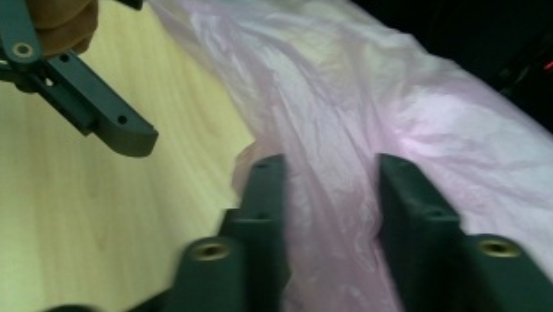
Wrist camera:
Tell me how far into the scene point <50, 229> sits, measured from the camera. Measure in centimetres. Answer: 31.4 centimetres.
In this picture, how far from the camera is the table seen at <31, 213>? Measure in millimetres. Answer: 316 millimetres.
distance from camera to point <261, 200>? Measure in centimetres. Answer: 8.0 centimetres.
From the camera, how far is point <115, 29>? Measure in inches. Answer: 17.8 inches.
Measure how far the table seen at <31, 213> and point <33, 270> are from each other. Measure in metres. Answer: 0.047 metres.
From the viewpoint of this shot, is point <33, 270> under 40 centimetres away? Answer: Yes.
